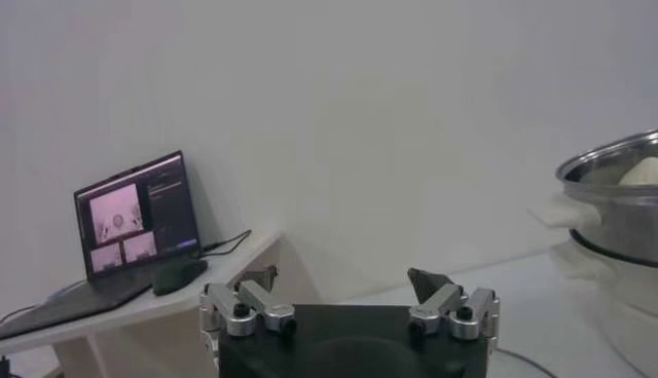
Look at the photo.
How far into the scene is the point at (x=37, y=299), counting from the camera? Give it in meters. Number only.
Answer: 1.043
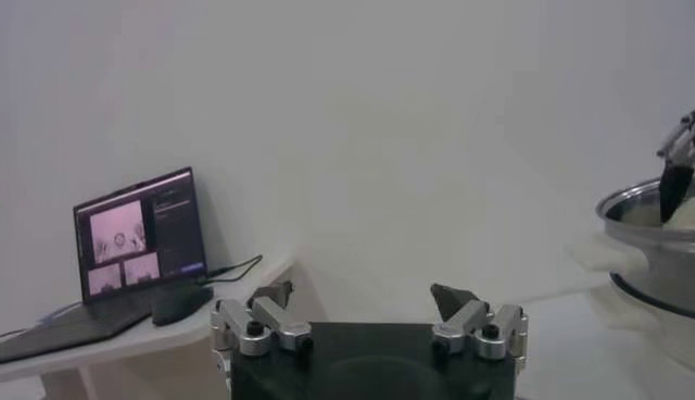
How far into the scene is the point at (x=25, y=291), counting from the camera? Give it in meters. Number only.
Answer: 1.010
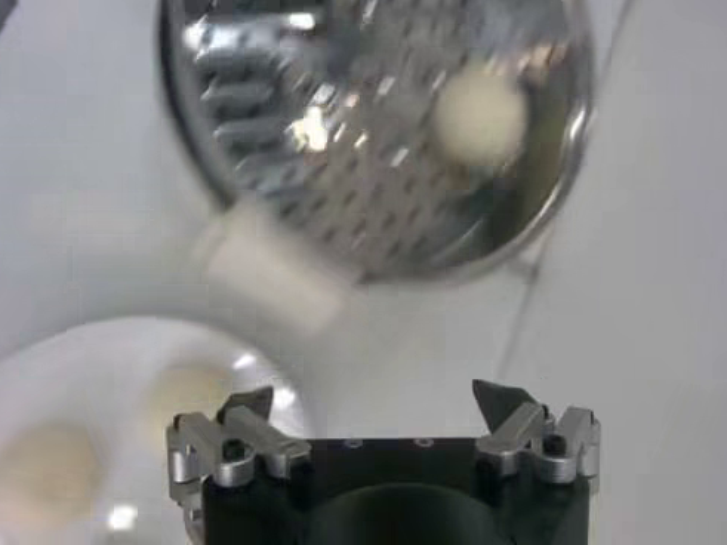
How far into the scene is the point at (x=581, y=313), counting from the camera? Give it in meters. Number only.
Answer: 0.604
